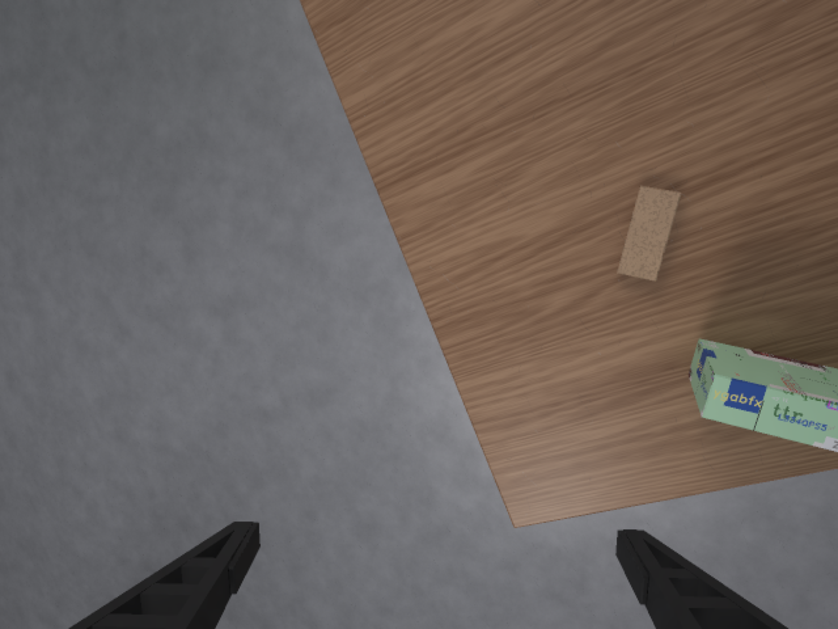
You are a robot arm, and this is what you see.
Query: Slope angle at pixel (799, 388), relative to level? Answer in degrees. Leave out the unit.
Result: 89
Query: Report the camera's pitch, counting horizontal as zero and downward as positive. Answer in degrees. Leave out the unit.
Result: 66
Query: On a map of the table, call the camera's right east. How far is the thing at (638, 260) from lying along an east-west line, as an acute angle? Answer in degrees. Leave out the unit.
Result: 80
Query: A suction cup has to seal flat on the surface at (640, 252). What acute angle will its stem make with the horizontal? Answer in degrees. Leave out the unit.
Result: 90
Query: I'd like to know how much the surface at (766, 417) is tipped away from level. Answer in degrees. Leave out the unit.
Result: 0
